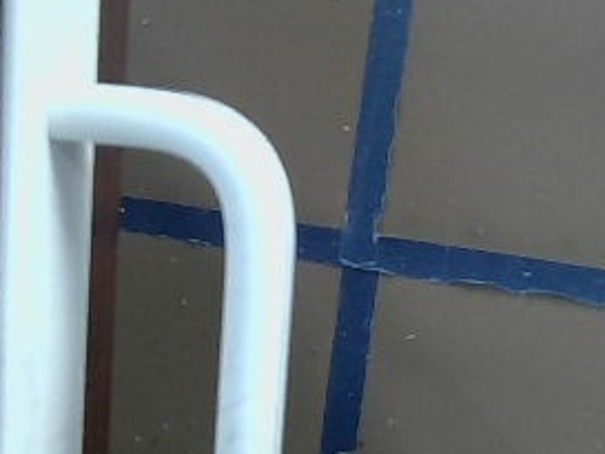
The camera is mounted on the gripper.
Prompt: Does the surface at (278, 282) appear deeper in the image than the surface at (173, 308)?
Response: no

Prompt: What's the camera depth reading for the surface at (466, 202)?
Response: The distance from the camera to the surface at (466, 202) is 10.2 inches.

Prompt: Let me know the depth of the surface at (521, 269).
Response: The surface at (521, 269) is at a depth of 10.1 inches.

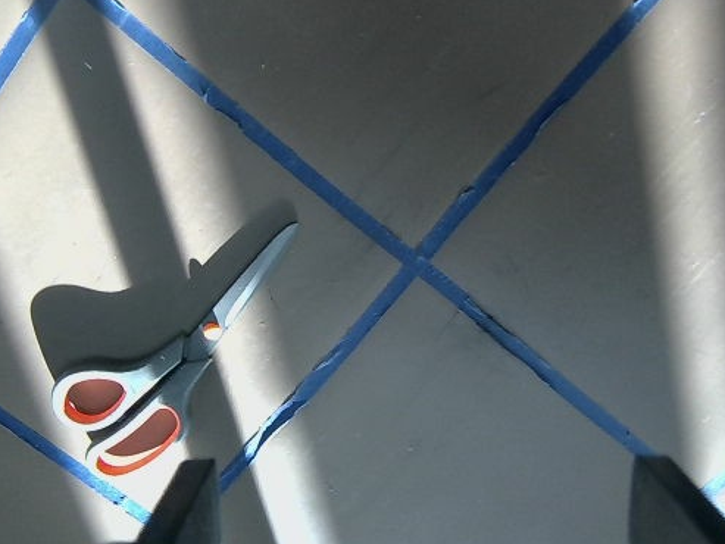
Prompt: What's the camera depth reading for the surface at (49, 11)?
Response: The distance from the camera to the surface at (49, 11) is 14.3 inches.

Prompt: Let me know the depth of the surface at (424, 383).
Response: The surface at (424, 383) is at a depth of 16.0 inches.

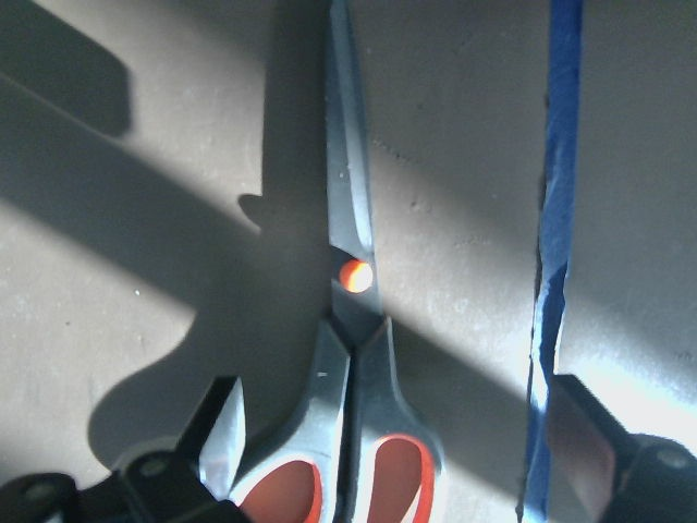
Prompt: What's the camera depth reading for the surface at (291, 259)?
Response: The distance from the camera to the surface at (291, 259) is 6.3 inches.

Prompt: Let me know the depth of the surface at (158, 159).
Response: The surface at (158, 159) is at a depth of 5.9 inches.

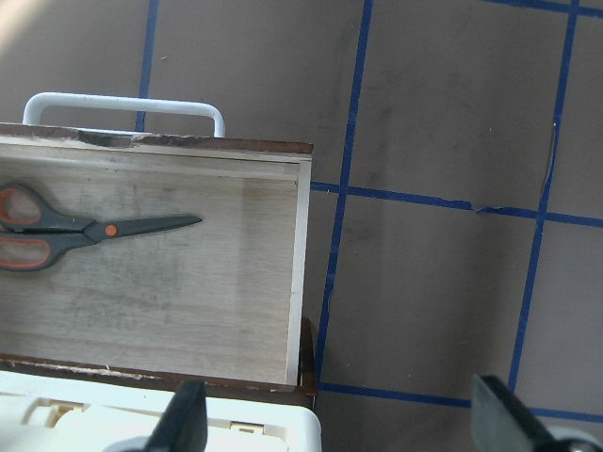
Prompt: What's the camera depth reading for the surface at (285, 438)?
Response: The distance from the camera to the surface at (285, 438) is 10.9 inches.

Prompt: Let me know the depth of the surface at (346, 36).
Response: The surface at (346, 36) is at a depth of 19.5 inches.

